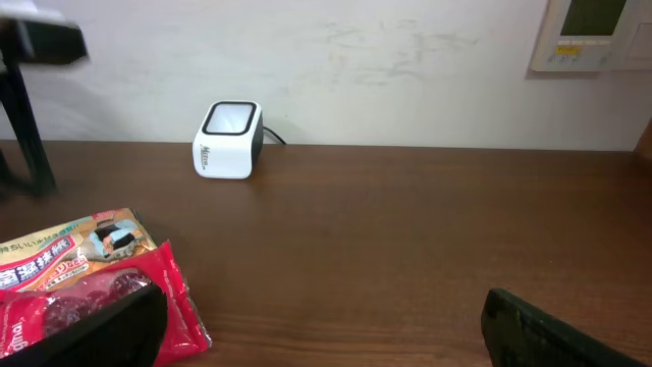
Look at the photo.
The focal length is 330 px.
- far object the spot at pixel (31,223) vs the spot at pixel (424,153): the spot at pixel (424,153)
- the spot at pixel (506,188) vs the spot at pixel (410,252) farther: the spot at pixel (506,188)
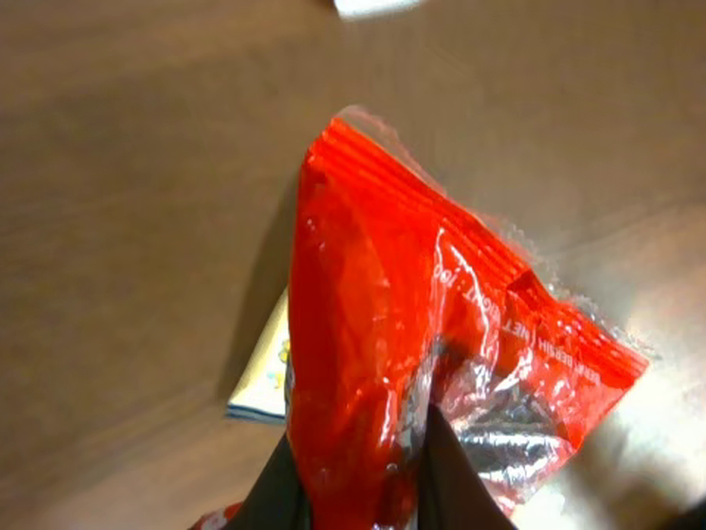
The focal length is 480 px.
- far object the spot at pixel (50,25) vs the spot at pixel (643,495): the spot at pixel (643,495)
- the spot at pixel (693,186) vs the spot at pixel (0,317) farther: the spot at pixel (693,186)
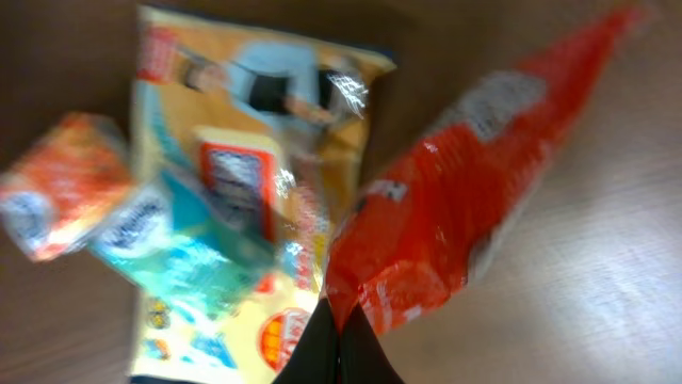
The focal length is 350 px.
- far object the spot at pixel (160,271) vs the spot at pixel (542,361): the spot at pixel (542,361)
